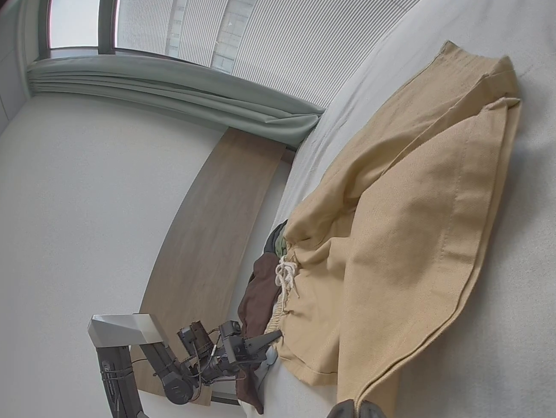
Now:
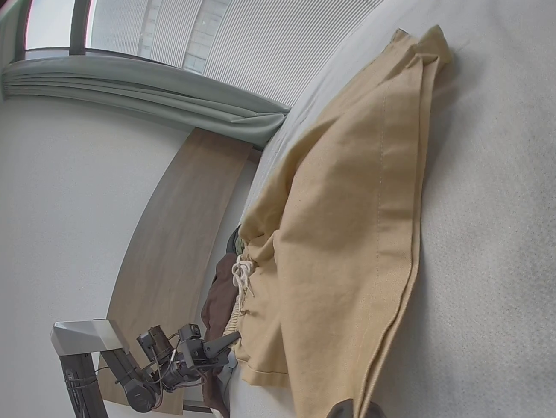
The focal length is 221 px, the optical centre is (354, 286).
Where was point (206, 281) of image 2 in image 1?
[240, 277]
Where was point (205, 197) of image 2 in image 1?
[239, 196]
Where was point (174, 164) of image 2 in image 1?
[209, 162]
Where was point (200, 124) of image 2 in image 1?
[234, 124]
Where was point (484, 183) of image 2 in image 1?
[551, 220]
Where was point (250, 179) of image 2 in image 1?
[283, 178]
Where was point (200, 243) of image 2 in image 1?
[235, 240]
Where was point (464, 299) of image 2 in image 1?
[531, 321]
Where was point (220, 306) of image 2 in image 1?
[259, 304]
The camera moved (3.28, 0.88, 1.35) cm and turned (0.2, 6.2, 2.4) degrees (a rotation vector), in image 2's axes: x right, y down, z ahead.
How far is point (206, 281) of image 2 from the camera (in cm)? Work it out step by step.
Match in image 1: (240, 277)
Lens distortion: too large to triangulate
Depth ≈ 88.8 cm
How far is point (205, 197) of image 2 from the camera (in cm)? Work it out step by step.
Match in image 1: (239, 196)
Lens distortion: too large to triangulate
Depth ≈ 95.1 cm
